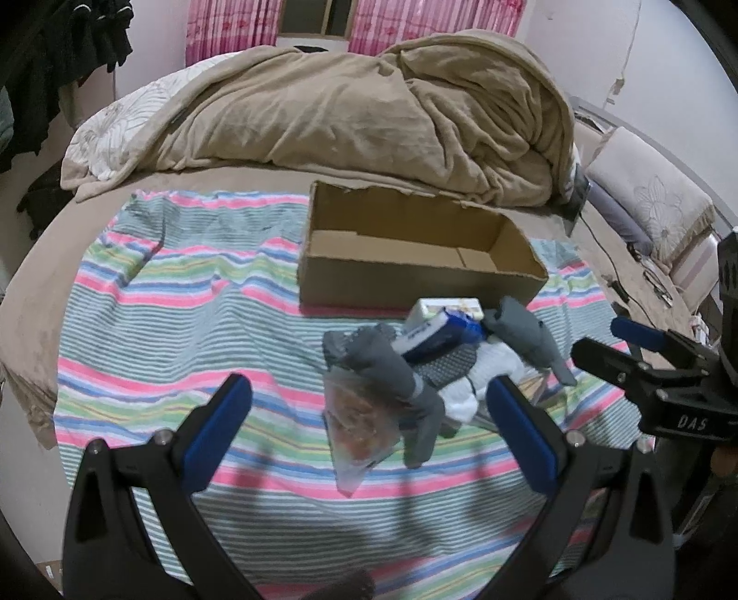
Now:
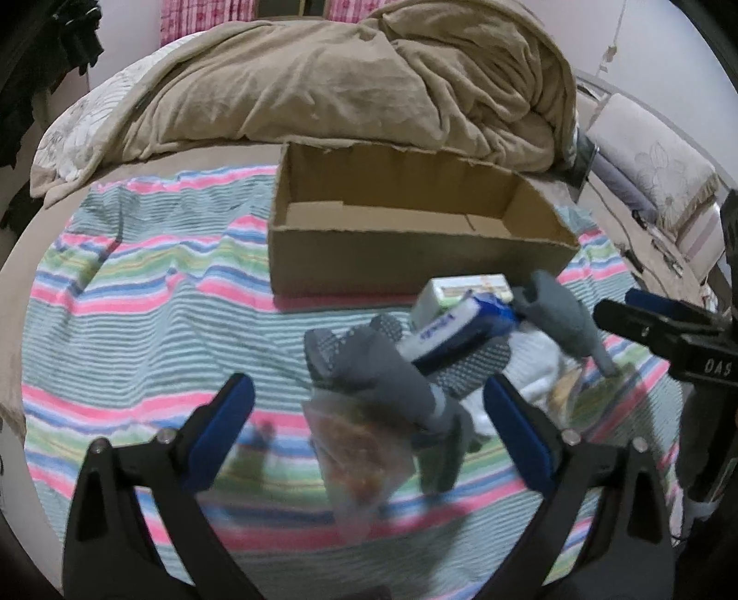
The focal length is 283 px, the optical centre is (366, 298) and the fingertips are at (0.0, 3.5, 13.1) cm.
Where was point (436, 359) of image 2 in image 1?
[418, 355]
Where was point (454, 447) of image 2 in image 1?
[430, 426]
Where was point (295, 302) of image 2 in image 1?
[317, 309]
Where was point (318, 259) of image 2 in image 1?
[339, 279]
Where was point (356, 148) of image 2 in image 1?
[371, 190]
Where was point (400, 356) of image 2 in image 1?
[393, 350]
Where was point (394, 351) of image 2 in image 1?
[389, 346]
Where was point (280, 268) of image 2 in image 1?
[308, 284]
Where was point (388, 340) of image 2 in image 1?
[385, 339]
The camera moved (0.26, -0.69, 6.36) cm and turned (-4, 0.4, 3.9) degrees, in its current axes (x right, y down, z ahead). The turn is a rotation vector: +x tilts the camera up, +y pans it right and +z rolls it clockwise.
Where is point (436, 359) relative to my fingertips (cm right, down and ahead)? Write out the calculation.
In image 1: (418, 355)
Lens distortion: small
With the camera's turn undone = (418, 355) rotated by (4, -0.4, -3.9) degrees = (418, 331)
Parallax in y = 331 - 359 = -28 px
Pixels from centre = 331 - 298 = 33 px
Depth = (focal length * move down - pixels from centre * move ahead) / parallax = (283 * (-0.69) - 33 * 6.36) / (-28) = (-195.27 - 209.88) / (-28) = -405.15 / (-28) = 14.5 cm
Right of the camera = (x - centre x) * depth / focal length = (436 - 366) * 14.5 / 283 = 3.6 cm
Down from the camera = (y - centre y) * depth / focal length = (359 - 298) * 14.5 / 283 = 3.1 cm
From the fingertips = (right, down, depth) - fingertips = (3.6, 3.1, 14.5) - (0.0, 3.5, 13.1) = (3.6, -0.4, 1.4) cm
If I closed now, would that point be between the fingertips? maybe
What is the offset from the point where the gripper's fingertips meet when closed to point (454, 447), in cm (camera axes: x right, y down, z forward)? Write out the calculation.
In image 1: (430, 426)
Lens distortion: too large to triangulate
Depth by eye: about 14.0 cm
Right of the camera: about 5.0 cm
Down from the camera: about 8.5 cm
From the fingertips = (right, down, depth) - fingertips = (5.0, 8.5, 14.0) - (0.0, 3.5, 13.1) = (5.0, 5.0, 0.9) cm
If I closed now, would that point be between the fingertips? no
